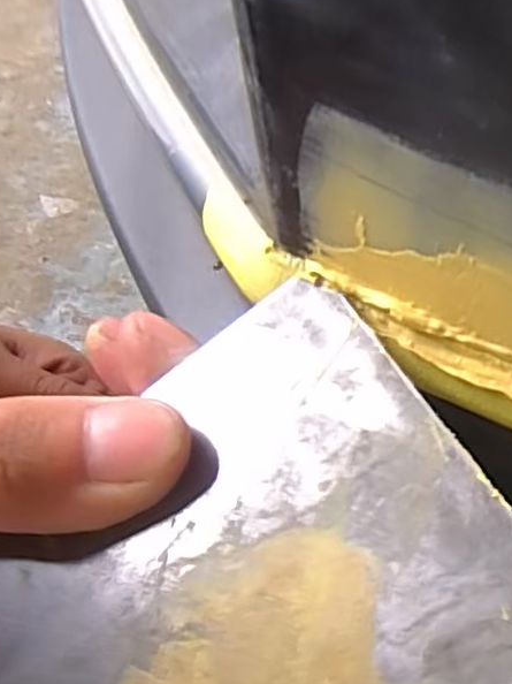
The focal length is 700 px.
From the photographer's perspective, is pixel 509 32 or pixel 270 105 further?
pixel 270 105

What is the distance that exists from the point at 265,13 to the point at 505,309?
0.162 ft

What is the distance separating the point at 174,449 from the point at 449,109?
0.197ft

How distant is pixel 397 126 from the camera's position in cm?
9.7

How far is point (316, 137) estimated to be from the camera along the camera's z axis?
0.108 m

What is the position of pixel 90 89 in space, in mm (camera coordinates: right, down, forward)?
(-79, -117, 398)

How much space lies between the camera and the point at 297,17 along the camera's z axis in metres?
0.099

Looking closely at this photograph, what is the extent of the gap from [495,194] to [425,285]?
2.0 centimetres

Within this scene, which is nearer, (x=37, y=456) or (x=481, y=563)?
(x=481, y=563)

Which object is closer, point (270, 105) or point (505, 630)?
point (505, 630)

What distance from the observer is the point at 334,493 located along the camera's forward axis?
0.103 metres

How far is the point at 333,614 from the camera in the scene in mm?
93

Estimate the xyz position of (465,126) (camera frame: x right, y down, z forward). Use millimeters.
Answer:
(26, -25, 91)

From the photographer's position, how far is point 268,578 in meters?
0.100

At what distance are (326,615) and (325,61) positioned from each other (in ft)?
0.240

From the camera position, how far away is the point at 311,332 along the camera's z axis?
0.390 feet

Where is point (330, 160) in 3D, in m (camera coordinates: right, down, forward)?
(0.011, -0.024, 0.108)

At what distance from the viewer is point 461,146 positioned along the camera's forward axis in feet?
0.303

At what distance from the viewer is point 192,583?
0.104 metres

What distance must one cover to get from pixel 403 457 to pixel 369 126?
4.5 cm
